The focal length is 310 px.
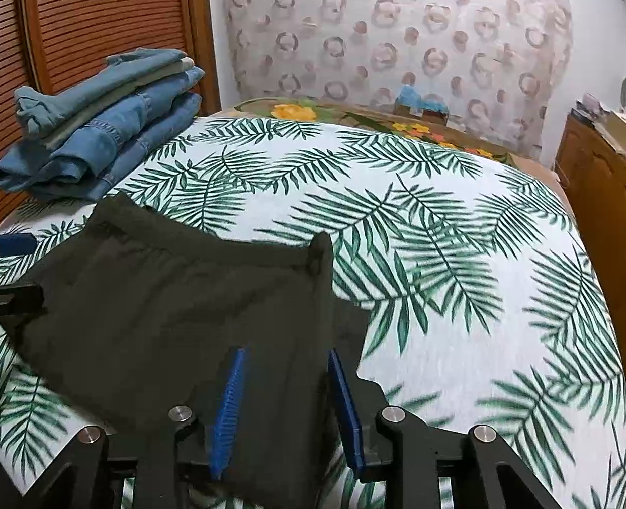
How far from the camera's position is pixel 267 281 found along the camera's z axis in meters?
0.183

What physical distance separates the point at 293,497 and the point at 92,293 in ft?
0.552

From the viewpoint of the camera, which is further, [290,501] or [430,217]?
[430,217]

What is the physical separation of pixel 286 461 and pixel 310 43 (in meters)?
2.146

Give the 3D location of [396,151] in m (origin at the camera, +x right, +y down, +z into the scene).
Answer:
(0.101, -0.124, 0.359)

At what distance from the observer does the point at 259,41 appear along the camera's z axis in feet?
5.868

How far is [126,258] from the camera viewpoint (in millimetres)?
191

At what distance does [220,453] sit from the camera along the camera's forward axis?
0.212 feet

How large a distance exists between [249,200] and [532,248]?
25.9cm

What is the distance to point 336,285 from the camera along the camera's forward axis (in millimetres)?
200

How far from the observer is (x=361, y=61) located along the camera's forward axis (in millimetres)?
1694

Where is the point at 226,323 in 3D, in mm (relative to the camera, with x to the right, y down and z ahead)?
(-46, 37, 163)

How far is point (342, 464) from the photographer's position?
0.119 meters

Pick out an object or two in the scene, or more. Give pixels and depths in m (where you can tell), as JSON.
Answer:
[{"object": "slatted wooden door", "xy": [87, 19]}, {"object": "pants", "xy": [187, 307], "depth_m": 0.168}]

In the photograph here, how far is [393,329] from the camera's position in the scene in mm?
176

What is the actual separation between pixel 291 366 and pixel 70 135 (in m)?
0.332

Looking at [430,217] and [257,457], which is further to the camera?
[430,217]

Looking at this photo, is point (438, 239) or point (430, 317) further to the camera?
point (438, 239)
